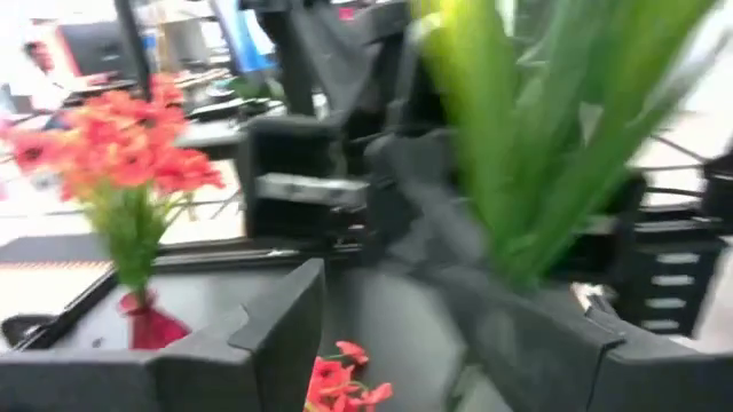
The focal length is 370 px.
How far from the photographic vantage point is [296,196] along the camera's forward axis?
17.5 centimetres

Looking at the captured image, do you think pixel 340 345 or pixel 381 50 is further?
pixel 340 345

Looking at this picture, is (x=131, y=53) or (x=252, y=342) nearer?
(x=252, y=342)

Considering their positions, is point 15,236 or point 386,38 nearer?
point 386,38

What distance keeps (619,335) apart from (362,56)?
0.216 m

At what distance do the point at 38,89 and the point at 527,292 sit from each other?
421.5 cm

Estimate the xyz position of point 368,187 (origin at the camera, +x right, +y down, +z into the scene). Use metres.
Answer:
(-0.001, -0.010, 0.161)

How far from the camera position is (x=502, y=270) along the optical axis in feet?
0.300

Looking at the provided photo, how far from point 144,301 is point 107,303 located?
0.245 meters

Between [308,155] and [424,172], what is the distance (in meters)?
0.060

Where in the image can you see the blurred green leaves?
[521,161]

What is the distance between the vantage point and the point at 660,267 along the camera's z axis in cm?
53.6

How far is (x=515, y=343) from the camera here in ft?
0.271

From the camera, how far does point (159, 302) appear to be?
0.561 m

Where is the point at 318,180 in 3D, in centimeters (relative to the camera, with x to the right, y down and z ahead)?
(-2.4, -1.4, 17.5)

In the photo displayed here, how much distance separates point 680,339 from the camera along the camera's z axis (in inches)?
23.14

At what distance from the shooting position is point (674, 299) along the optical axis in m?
0.557

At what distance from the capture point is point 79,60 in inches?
127.71
